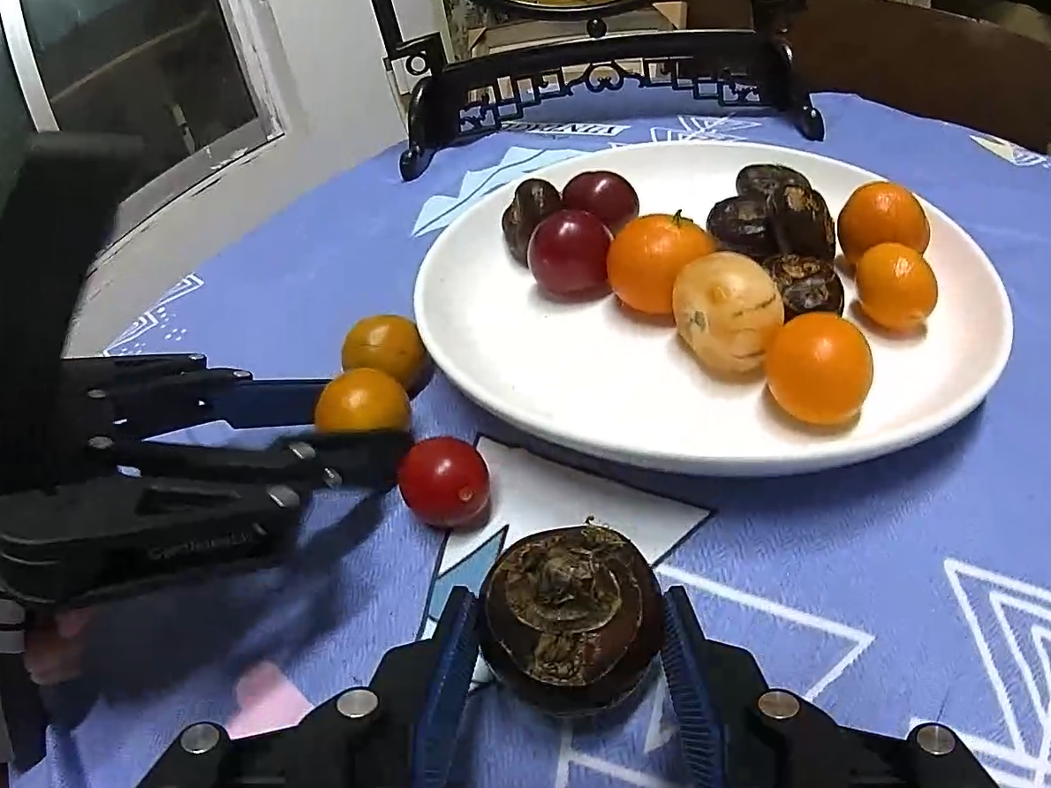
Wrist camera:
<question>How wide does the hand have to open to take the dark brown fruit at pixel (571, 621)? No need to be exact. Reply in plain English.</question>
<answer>Best guess: 38 millimetres.</answer>
